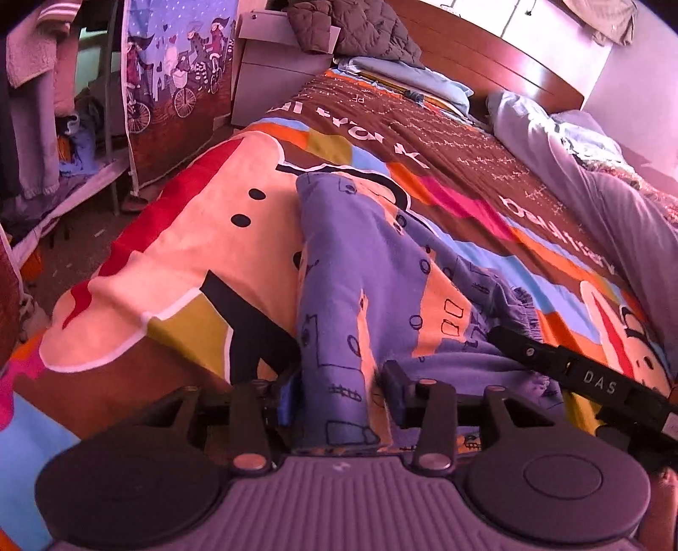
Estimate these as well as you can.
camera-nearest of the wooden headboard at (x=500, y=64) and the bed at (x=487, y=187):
The bed
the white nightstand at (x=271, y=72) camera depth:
43.7 inches
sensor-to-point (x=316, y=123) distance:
16.6 inches
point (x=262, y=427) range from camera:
2.8 inches
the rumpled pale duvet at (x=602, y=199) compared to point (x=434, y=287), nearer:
Point (x=434, y=287)
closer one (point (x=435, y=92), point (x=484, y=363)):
Point (x=484, y=363)
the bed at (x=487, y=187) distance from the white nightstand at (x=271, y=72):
44.2 inches
